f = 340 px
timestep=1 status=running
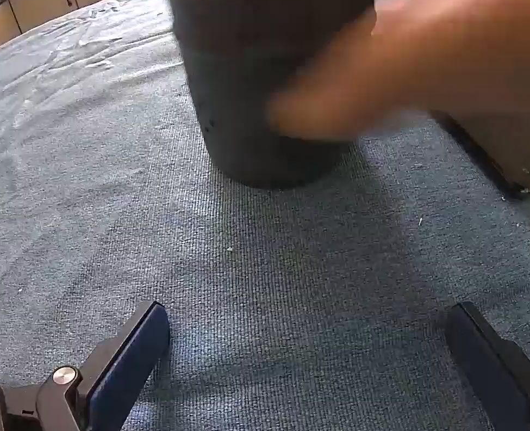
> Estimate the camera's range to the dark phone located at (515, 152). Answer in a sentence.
The depth is 13.3 cm.
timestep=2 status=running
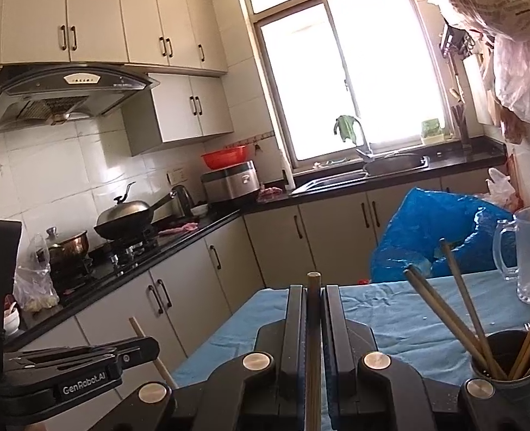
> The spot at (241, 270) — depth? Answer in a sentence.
I'd say 183.7 cm.
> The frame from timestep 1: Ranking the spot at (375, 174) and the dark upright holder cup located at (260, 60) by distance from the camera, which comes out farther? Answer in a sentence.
The spot at (375, 174) is further away.
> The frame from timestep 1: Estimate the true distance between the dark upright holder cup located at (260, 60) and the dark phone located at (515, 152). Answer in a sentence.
The distance is about 13.5 cm.
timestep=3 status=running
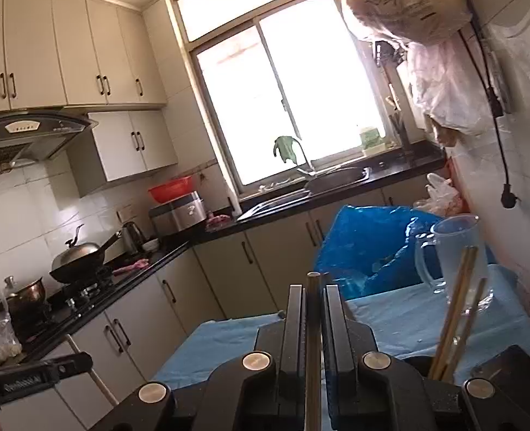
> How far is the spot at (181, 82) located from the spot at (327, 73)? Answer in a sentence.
My estimate is 104.2 cm.
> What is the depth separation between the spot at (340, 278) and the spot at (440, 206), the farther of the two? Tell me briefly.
Roughly 27.9 cm.
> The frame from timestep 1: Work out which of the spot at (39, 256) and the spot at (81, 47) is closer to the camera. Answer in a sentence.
The spot at (39, 256) is closest.
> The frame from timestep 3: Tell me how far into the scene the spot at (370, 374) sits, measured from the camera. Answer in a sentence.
I'd say 7.2 cm.
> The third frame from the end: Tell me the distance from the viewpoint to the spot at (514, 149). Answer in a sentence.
It's roughly 13.4 cm from the lens.
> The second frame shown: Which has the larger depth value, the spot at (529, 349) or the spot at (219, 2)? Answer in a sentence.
It's the spot at (219, 2).
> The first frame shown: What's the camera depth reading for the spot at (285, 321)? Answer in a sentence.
That's 11.1 cm.
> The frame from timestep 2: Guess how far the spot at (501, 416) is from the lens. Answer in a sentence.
The spot at (501, 416) sits about 4.9 cm away.
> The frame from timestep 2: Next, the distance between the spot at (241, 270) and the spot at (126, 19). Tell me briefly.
Looks like 153.7 cm.
